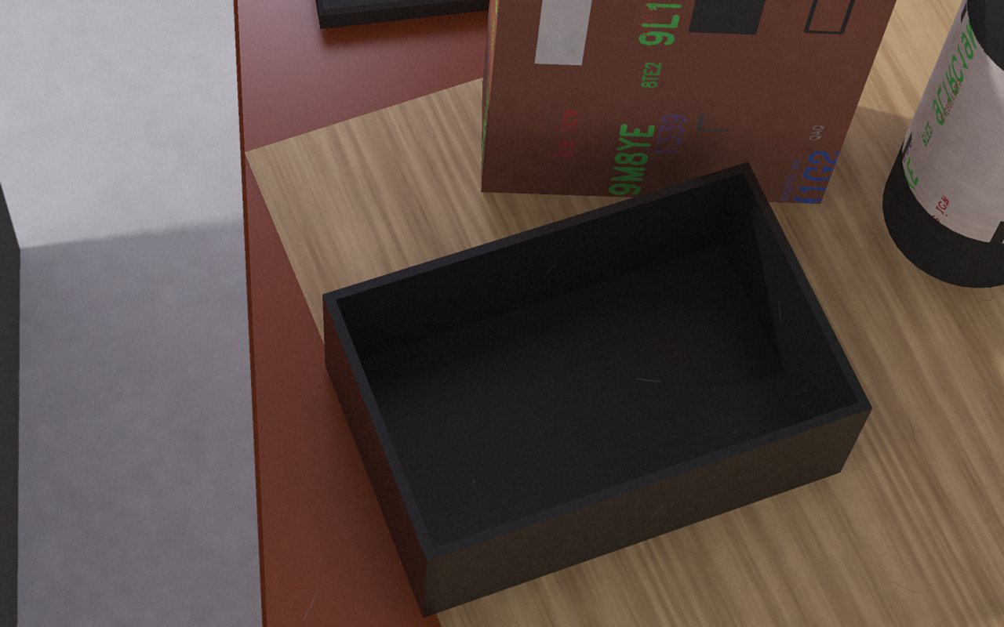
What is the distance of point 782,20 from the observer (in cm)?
82.2

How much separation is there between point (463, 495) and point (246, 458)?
0.99m

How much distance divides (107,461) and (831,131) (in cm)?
106.7

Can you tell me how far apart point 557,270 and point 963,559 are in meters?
0.20

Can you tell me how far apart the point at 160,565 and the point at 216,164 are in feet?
1.28

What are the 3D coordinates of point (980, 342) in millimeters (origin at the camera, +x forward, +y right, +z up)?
(919, 205, -13)

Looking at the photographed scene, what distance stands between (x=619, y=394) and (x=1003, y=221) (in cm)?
17.3

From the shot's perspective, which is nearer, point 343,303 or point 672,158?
point 343,303

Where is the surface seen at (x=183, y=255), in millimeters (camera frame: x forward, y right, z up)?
(1923, -284, 52)

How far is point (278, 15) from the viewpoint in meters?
0.98

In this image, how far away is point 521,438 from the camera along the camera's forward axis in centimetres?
88.3

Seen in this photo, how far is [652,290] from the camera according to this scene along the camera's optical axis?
0.92 metres

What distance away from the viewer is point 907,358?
91.3 cm

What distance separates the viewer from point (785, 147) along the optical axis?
2.965 ft

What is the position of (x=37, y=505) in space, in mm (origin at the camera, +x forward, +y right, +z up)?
(1807, -390, -161)

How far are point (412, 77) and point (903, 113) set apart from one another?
0.22 m

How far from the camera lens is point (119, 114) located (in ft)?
6.52

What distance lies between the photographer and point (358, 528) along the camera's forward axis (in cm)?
86.5

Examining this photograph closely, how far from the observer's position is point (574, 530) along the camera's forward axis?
0.82 meters

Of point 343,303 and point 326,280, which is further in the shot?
point 326,280
